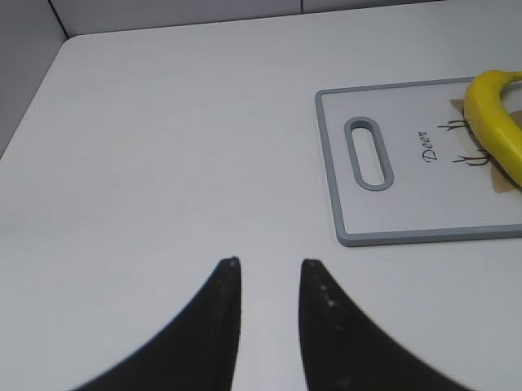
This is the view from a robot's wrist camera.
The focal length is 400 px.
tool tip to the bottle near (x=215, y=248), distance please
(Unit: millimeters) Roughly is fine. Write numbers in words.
Not in frame
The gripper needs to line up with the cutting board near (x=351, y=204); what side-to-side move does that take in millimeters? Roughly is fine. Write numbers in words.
Right by eighty-five millimetres
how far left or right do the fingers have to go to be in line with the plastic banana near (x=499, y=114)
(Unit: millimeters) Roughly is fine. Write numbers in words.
Right by two hundred thirty-nine millimetres
